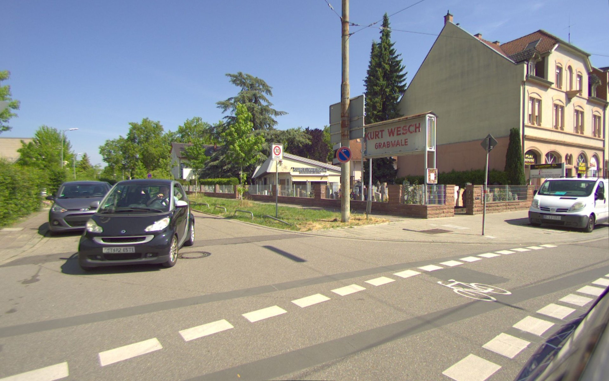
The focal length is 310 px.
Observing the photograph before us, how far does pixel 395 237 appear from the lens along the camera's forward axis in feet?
28.6

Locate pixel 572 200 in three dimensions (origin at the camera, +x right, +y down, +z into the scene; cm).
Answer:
(991, 46, 1148)

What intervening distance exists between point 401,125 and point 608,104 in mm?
30406

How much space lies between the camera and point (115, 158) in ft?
255

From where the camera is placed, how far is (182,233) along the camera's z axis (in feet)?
20.9

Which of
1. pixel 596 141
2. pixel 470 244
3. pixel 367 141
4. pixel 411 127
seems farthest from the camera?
pixel 596 141

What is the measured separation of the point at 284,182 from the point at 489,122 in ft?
59.1

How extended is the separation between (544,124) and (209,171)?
52.9 meters

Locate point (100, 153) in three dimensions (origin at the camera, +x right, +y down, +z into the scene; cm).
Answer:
(-4910, -793, 7711)

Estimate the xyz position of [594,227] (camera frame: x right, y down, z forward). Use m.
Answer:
(10.50, 1.41, 11.26)

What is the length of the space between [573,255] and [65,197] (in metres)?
14.1

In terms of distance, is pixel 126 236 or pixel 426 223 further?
pixel 426 223

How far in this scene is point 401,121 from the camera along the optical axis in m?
15.7

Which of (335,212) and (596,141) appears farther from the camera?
(596,141)

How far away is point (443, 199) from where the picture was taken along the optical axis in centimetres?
1401

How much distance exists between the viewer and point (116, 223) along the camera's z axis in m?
5.22

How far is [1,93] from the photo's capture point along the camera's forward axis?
12373mm

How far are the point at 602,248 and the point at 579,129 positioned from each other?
92.7 ft

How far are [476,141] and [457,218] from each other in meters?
16.4

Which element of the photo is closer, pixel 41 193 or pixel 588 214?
pixel 588 214

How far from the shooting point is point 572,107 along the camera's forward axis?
2758 centimetres

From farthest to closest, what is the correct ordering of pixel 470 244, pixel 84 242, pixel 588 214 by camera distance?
pixel 588 214 > pixel 470 244 > pixel 84 242

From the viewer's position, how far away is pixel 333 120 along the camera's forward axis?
41.8 ft
